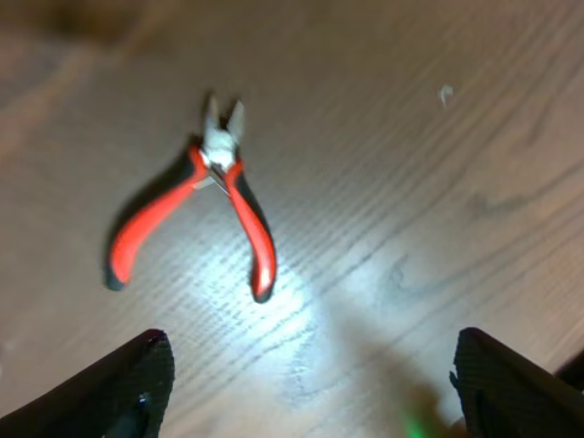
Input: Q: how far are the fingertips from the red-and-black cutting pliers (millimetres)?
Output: 123 millimetres.
